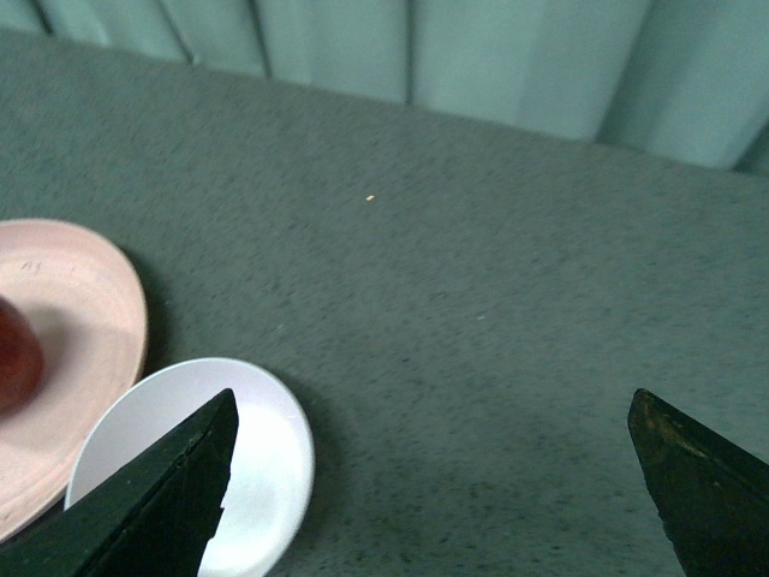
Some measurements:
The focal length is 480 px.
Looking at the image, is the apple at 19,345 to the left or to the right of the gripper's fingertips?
Left

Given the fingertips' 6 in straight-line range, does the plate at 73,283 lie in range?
No

